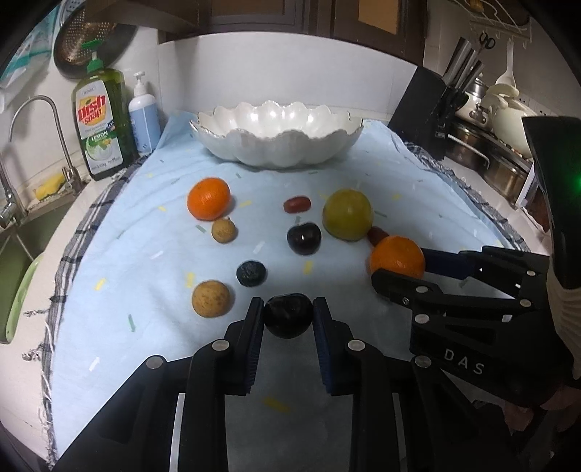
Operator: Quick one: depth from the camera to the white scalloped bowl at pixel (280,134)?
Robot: 226 millimeters
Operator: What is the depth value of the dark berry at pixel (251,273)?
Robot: 160 millimeters
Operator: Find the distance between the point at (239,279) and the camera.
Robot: 160 millimeters
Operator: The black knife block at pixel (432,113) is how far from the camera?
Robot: 353 millimeters
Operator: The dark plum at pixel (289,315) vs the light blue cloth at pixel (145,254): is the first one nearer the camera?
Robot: yes
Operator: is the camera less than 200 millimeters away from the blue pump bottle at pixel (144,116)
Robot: no
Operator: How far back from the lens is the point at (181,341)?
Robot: 122 millimeters
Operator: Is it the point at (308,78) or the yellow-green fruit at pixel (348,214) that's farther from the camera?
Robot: the point at (308,78)
